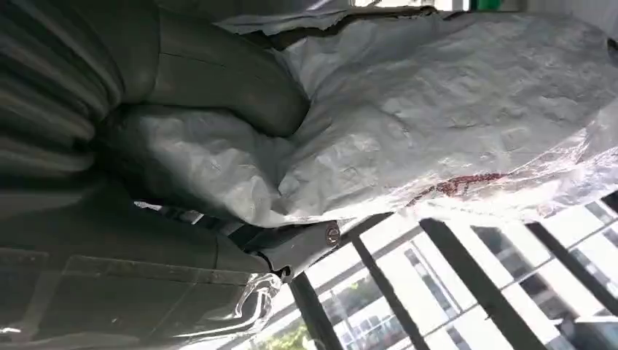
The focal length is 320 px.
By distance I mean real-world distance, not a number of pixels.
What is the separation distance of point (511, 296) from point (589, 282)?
17.31 inches

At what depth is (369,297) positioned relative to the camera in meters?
2.333

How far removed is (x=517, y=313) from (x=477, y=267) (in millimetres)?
339

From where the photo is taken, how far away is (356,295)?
7.779 feet

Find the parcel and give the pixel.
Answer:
[438, 110]

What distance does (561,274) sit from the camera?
200.0cm

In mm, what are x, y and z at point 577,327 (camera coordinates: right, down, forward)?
(1610, 901, 1882)

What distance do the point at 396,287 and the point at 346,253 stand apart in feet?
1.467

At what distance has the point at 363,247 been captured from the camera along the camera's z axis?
2.471m

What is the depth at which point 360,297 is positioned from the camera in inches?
92.78

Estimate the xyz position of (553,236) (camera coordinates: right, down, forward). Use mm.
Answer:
(1626, 396, 2084)

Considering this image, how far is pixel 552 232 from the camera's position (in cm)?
210.6

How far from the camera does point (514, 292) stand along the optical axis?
206.3cm

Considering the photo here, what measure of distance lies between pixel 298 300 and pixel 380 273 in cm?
66.0

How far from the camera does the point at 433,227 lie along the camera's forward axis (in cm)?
231.6
